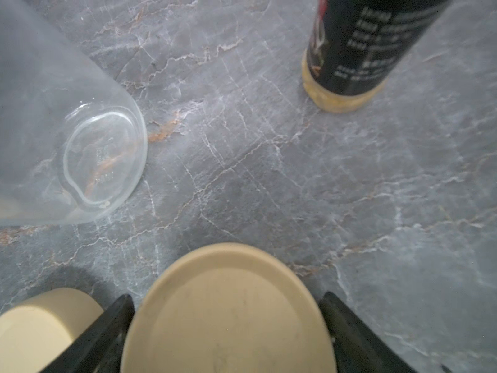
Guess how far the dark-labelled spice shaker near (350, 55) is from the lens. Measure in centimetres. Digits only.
7
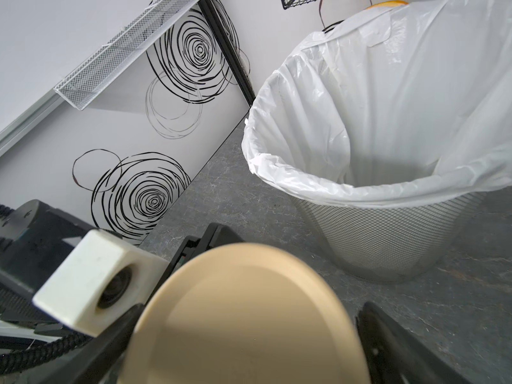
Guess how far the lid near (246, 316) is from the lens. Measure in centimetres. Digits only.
8
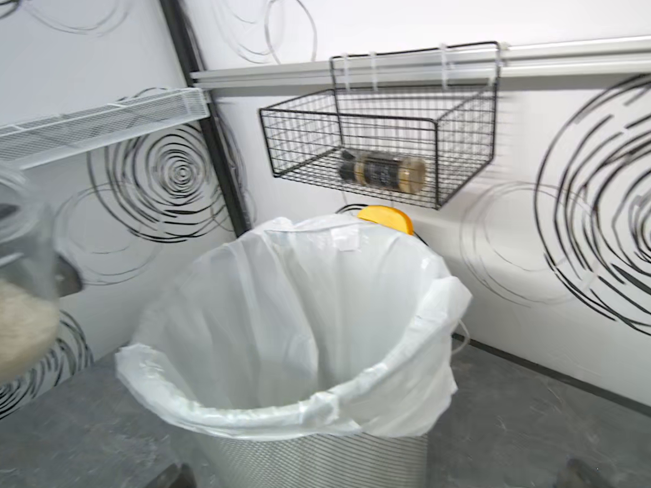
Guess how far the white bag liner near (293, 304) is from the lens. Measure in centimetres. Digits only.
44
